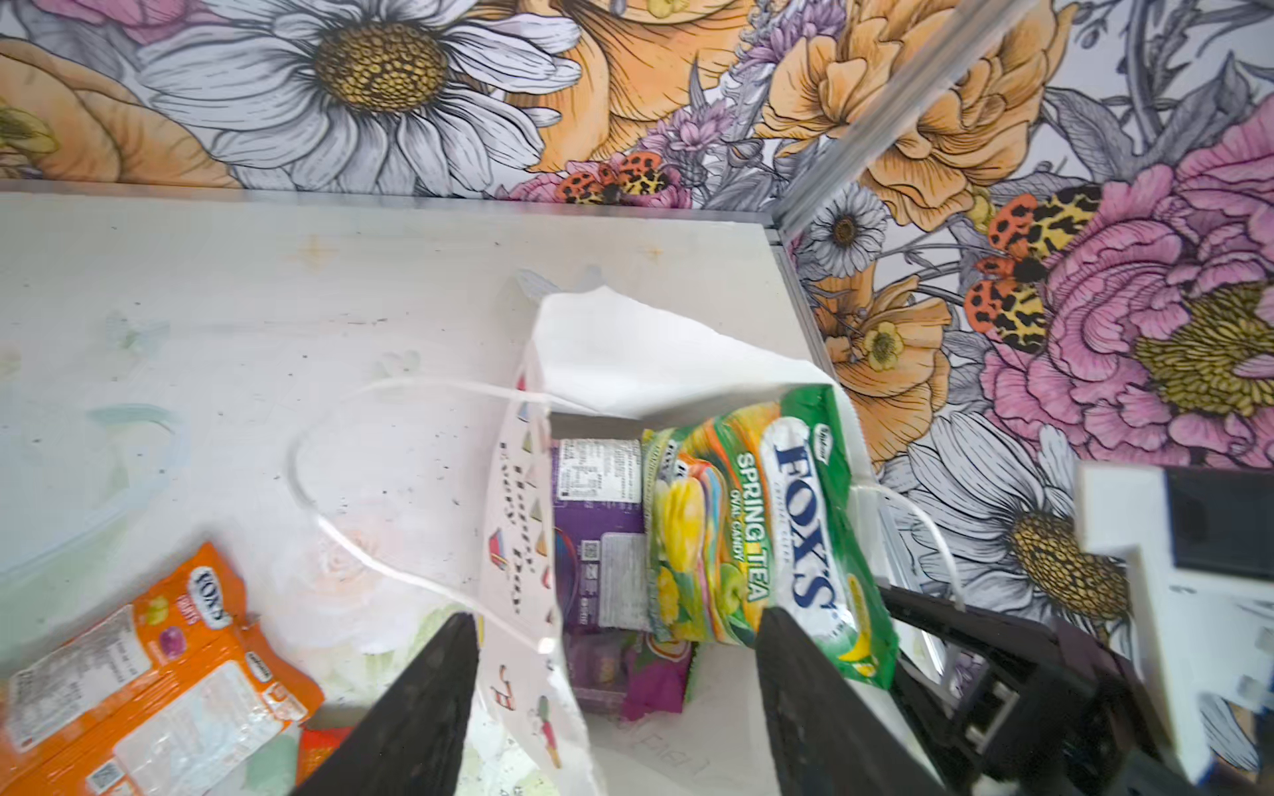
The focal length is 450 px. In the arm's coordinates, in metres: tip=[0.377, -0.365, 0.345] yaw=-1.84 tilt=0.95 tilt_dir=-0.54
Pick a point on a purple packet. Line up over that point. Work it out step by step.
Purple packet: pixel (595, 532)
Spot straight below the gripper: (476, 616)
Error right in the picture ≈ 0.057 m
Error up in the picture ≈ 0.048 m
Picture right, in the arm's axes = (cos(yaw), sin(yaw)) = (cos(-1.84), sin(-1.84)) = (-0.266, -0.964)
Picture up, in the arm's axes = (-sin(yaw), cos(yaw)) = (0.964, -0.266)
Move = error right × picture right + error up × picture up = 0.057 × (-0.266, -0.964) + 0.048 × (0.964, -0.266) = (0.031, -0.068) m
New position = tip + move = (0.377, -0.365) + (0.031, -0.068) = (0.408, -0.433) m
Distance to move = √(0.031² + (-0.068)²) = 0.075 m
Lined up already (within 0.02 m)? 0.075 ≥ 0.02, so no
